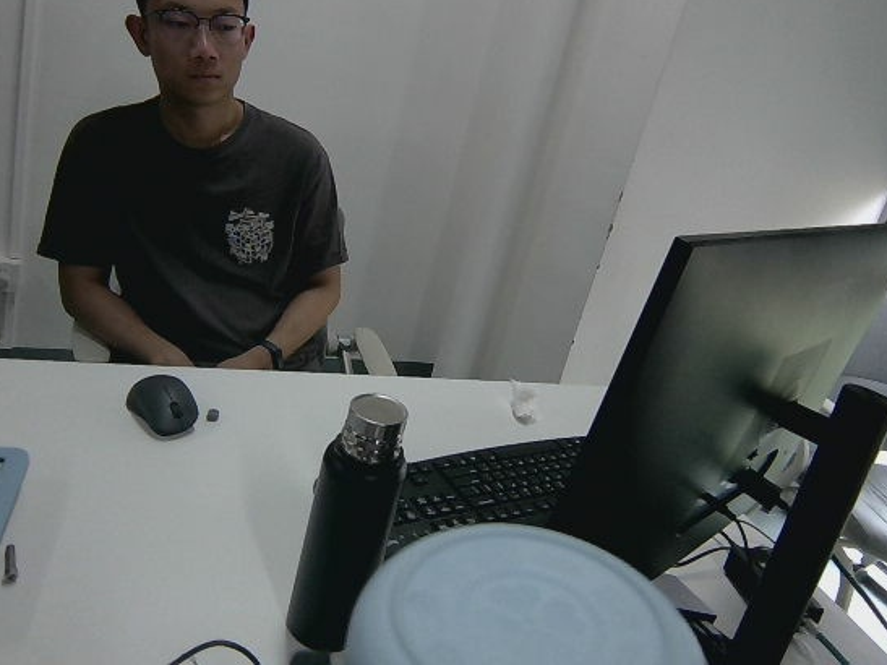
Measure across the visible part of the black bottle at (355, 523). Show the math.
Physical size ≈ 6.6 cm
Opposite edges: (310, 512), (387, 532)
Size in the image = √((387 - 310)² + (532 - 512)²) = 80 px
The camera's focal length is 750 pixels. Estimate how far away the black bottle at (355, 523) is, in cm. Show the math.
Distance = focal length · physical size / size in the image = 750 · 6.6 / 80 = 61.9 cm
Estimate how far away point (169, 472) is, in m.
0.82
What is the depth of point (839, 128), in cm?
200.1
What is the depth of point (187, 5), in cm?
110.2
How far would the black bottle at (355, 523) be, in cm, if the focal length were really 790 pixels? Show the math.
Distance = focal length · physical size / size in the image = 790 · 6.6 / 80 = 65.2 cm
